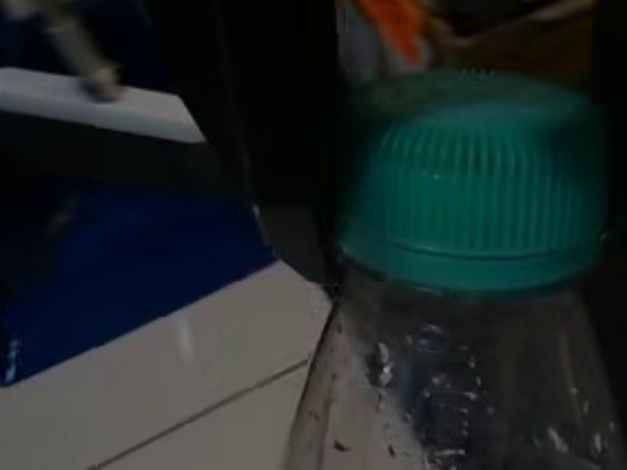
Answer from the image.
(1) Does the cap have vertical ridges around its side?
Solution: Yes, the cap's side is ridged.
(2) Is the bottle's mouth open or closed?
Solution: Closed with a cap
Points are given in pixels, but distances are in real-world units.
(3) Please estimate how far the point at x=490, y=176 lies from the point at x=40, y=344.
Solution: My estimate is 69.3 centimetres.
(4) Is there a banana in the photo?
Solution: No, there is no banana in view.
(5) The point at pixel x=69, y=220 from the green cap at pixel x=475, y=174, distance?
Solution: Roughly 76.0 centimetres in a straight line.
